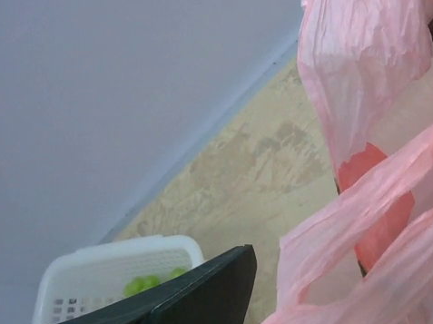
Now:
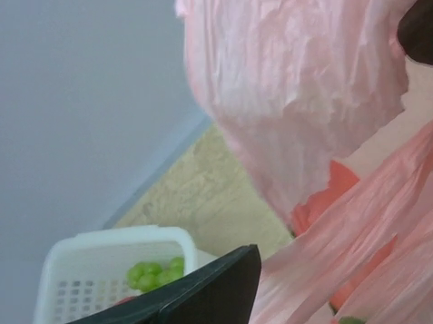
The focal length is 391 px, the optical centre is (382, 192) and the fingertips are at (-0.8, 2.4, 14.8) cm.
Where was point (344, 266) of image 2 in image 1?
[372, 217]
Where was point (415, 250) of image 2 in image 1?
out of view
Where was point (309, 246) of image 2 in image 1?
[345, 207]
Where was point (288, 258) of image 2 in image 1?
[331, 212]
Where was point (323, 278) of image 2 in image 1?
[355, 227]
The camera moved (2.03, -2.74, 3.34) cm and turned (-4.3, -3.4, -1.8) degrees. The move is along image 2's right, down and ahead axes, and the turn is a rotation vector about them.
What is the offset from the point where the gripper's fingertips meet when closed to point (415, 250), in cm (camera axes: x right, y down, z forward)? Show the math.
Same point in image 1: out of view, so can't triangulate
Depth by eye ≈ 14.9 cm
Right of the camera = (x − centre x) × depth ÷ focal length = (415 − 382) × 14.9 ÷ 391 = 1.3 cm
Down from the camera = (y − centre y) × depth ÷ focal length = (250 − 192) × 14.9 ÷ 391 = 2.2 cm
Offset = (right, down, depth) − fingertips = (1.3, 2.2, 14.9) − (-0.8, 2.4, 14.8) = (2.1, -0.2, 0.1) cm
Would the fingertips close on that exact spot? maybe
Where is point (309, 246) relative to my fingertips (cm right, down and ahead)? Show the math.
Same point in image 1: (345, 207)
Lens distortion: small
Corrected for the turn = (345, 207) rotated by (4.3, 3.4, 1.8) degrees = (368, 177)
Parallax in y = 177 − 246 = -69 px
Pixels from centre = 177 − 192 = -15 px
Depth = (focal length × move down − pixels from centre × move ahead) ÷ parallax = (391 × (-2.74) − (-15) × 3.34) ÷ (-69) = (-1071.34 − (-50.1)) ÷ (-69) = -1021.24 ÷ (-69) = 14.8 cm
Right of the camera = (x − centre x) × depth ÷ focal length = (309 − 382) × 14.8 ÷ 391 = -2.8 cm
Down from the camera = (y − centre y) × depth ÷ focal length = (246 − 192) × 14.8 ÷ 391 = 2.0 cm
Offset = (right, down, depth) − fingertips = (-2.8, 2.0, 14.8) − (-0.8, 2.4, 14.8) = (-2.0, -0.4, 0.0) cm
Would the fingertips close on that exact spot? yes
